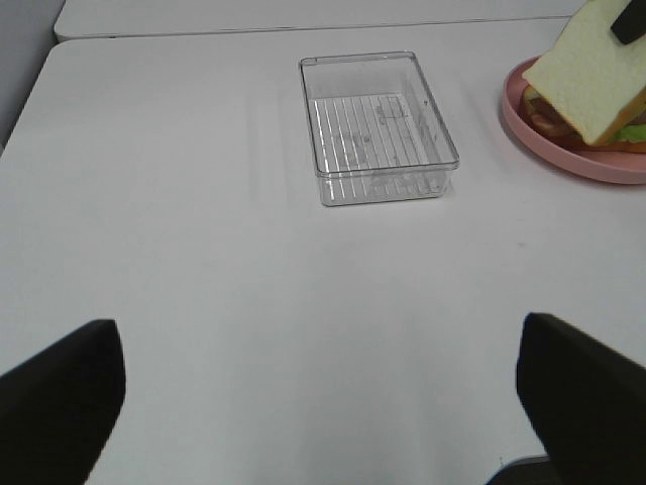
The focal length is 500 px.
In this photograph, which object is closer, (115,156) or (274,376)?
(274,376)

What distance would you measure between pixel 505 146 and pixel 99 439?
516 millimetres

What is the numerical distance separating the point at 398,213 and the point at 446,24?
1.214 ft

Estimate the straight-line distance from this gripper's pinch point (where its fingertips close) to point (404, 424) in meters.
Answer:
0.26

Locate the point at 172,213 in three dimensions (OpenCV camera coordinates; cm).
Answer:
(-14.2, -0.6, 47.5)

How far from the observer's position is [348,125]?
0.56m

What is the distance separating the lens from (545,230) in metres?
0.47

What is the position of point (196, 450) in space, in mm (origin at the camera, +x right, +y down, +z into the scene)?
(-84, 154, 338)

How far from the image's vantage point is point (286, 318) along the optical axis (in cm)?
40.3

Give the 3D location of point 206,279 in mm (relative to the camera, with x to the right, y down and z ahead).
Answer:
(-98, 50, 427)

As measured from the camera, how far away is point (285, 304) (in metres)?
0.41

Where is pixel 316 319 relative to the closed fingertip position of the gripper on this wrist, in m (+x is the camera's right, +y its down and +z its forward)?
(-0.004, 0.049, 0.282)

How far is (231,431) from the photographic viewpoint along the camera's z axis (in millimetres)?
345

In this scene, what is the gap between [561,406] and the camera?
0.339 ft

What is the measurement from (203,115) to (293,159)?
5.03 inches

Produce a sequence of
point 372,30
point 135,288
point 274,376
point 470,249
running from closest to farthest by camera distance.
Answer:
point 274,376
point 135,288
point 470,249
point 372,30

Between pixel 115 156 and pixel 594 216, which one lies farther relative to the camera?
pixel 115 156

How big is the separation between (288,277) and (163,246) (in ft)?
0.39

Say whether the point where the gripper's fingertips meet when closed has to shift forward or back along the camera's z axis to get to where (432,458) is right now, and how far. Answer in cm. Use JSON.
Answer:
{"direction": "forward", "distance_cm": 21.5}

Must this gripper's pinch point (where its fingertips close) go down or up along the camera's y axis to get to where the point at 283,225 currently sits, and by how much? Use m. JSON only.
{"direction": "up", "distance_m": 0.027}

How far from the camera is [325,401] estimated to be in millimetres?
359

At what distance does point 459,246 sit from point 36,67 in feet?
1.87

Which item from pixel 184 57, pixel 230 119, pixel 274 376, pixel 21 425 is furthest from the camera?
pixel 184 57

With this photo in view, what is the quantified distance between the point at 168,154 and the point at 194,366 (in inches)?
9.68

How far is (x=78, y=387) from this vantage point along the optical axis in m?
0.10

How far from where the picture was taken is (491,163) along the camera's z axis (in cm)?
52.5

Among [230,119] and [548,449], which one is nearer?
[548,449]
